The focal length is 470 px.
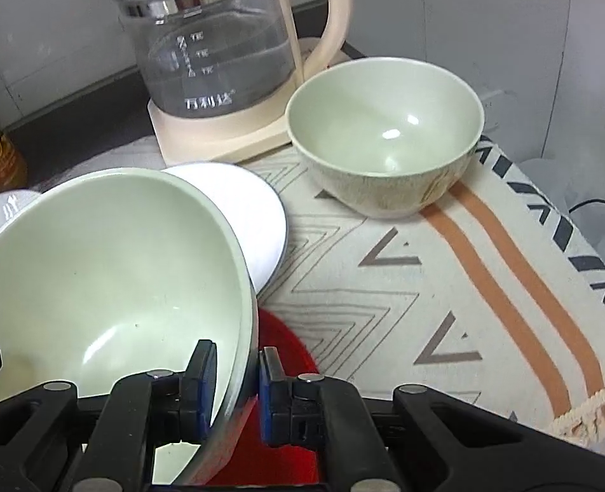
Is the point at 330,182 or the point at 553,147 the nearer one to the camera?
the point at 330,182

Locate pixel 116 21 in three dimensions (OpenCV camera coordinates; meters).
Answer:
(-0.206, -0.259, 0.468)

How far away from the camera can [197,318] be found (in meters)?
0.186

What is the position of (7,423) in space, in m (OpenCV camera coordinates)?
(-0.053, 0.034, 0.071)

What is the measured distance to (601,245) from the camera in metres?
0.871

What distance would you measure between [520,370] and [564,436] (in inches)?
2.24

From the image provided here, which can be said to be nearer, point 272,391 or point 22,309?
point 272,391

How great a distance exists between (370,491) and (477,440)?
1.15 inches

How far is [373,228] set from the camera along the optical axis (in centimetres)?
36.4

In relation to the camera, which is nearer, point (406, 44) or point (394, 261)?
point (394, 261)

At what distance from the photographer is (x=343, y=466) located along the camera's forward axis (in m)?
0.064

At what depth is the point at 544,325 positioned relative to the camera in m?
0.294

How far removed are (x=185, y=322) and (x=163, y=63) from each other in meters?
0.260

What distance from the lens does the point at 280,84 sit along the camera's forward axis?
0.410m

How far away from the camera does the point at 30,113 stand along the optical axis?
0.492 metres

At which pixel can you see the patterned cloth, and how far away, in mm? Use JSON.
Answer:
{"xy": [477, 278], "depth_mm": 324}

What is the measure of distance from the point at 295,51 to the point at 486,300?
273mm

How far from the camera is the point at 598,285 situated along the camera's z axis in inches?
11.91

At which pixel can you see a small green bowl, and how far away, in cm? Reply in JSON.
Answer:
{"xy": [382, 132], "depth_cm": 40.8}

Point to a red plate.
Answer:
(288, 463)
